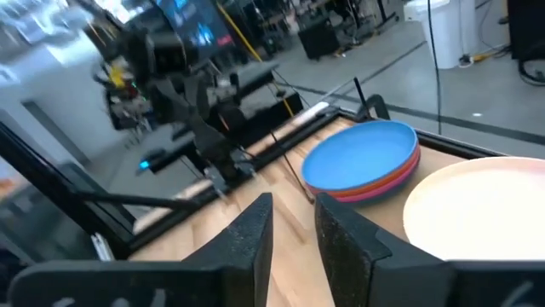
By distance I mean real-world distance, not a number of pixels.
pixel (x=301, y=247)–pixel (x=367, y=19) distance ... 568 cm
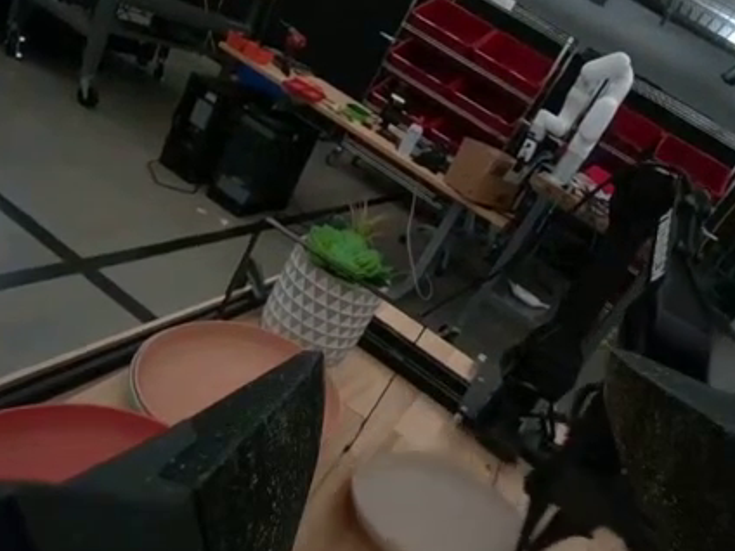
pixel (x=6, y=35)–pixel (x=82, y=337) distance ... 259 cm
